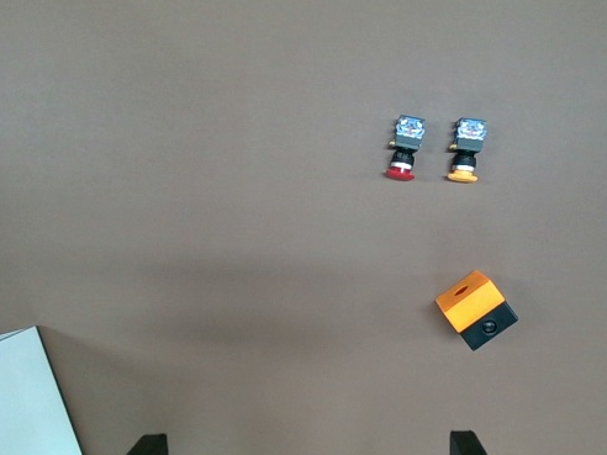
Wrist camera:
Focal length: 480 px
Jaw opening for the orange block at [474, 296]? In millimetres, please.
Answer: Maybe 70 mm.
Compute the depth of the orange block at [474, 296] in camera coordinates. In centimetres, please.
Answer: 59.6 cm.
